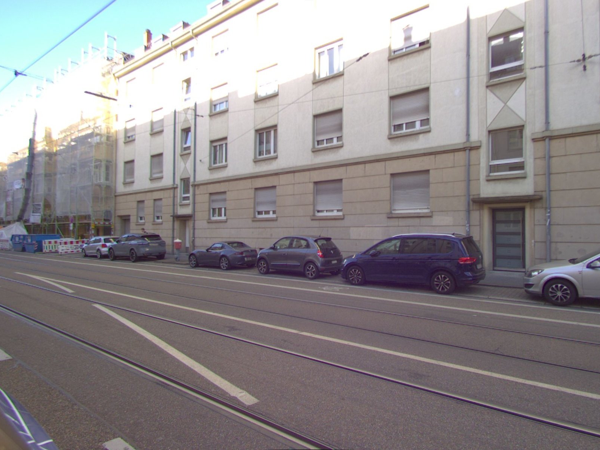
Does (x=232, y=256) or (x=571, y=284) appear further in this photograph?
(x=232, y=256)

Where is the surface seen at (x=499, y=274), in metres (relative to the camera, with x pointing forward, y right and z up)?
(12.76, 6.91, -1.67)

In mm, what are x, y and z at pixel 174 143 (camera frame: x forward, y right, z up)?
(26131, -8648, 5465)

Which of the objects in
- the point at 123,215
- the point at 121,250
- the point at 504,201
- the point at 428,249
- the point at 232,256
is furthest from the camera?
the point at 123,215

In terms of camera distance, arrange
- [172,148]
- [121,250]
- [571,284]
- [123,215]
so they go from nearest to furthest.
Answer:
[571,284] < [121,250] < [172,148] < [123,215]

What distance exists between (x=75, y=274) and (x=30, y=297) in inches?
234

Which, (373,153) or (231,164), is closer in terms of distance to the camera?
(373,153)

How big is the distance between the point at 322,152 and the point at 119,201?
20.9 meters

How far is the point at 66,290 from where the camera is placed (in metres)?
9.99

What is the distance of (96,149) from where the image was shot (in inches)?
1283

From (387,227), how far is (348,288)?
5.18 meters

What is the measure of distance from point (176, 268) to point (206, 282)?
7.45m

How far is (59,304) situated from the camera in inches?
312

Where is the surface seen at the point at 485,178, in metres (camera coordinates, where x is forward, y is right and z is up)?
(13.21, 6.66, 1.63)

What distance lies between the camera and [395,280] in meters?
11.1

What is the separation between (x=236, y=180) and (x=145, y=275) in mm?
9088

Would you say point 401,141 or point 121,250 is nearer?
point 401,141

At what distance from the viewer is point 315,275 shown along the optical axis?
13.2m

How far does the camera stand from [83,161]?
31.5m

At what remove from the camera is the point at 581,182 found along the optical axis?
448 inches

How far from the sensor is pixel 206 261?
57.1 feet

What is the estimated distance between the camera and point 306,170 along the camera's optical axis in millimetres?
18421

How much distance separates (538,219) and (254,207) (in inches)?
539
